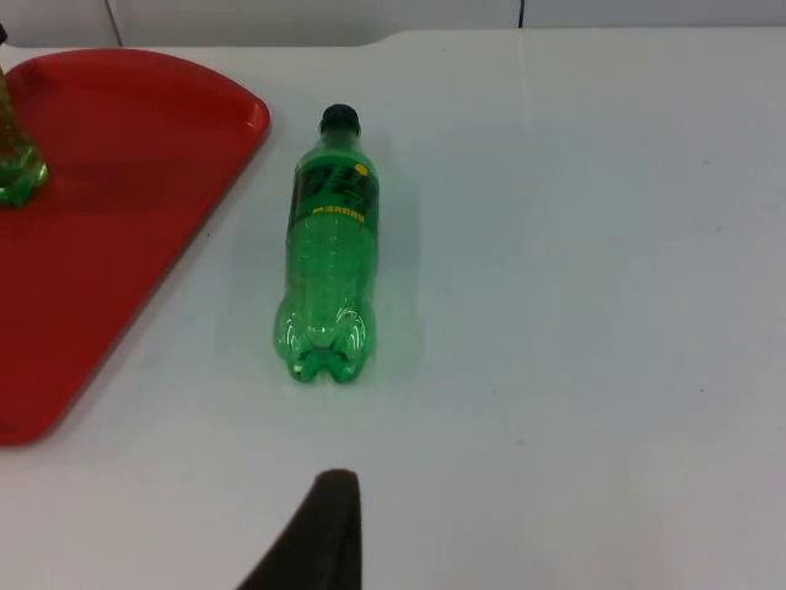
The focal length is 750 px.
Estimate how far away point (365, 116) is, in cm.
64.5
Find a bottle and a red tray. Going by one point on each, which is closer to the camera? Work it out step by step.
Bottle: at (326, 331), depth ~ 44.0 cm
Red tray: at (145, 135), depth ~ 63.1 cm
Compare the depths: 44.0 < 63.1
Closer to the camera: bottle
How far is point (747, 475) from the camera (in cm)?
42.2
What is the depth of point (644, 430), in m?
0.441
